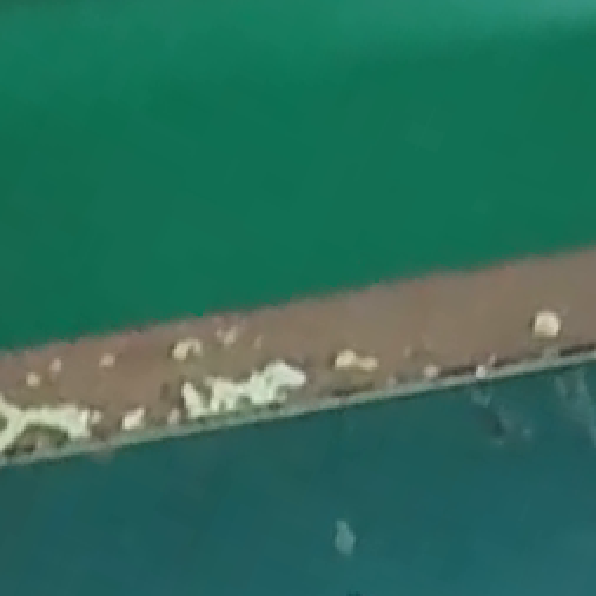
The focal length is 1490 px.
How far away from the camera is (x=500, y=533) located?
1.576 ft

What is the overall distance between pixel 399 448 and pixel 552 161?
0.237 metres

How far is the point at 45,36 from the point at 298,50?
110 mm

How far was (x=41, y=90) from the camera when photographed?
654mm

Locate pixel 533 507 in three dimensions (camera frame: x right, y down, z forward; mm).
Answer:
(76, 68, 487)

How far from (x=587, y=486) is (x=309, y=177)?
235 mm

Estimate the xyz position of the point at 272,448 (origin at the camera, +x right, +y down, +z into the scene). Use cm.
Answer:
(-0.9, 5.0, 49.0)

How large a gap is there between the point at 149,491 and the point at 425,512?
0.089 meters

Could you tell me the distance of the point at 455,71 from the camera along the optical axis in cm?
66.6

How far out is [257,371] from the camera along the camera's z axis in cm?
50.6

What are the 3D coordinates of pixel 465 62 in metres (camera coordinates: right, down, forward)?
(0.072, -0.102, 0.664)

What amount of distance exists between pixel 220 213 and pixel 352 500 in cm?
22.9

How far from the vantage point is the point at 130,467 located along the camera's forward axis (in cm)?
48.4

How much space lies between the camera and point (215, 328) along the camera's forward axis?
51.8 centimetres

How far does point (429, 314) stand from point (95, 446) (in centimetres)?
12.7

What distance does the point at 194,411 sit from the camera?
1.627ft

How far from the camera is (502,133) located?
676 millimetres

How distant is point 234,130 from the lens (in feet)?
2.194
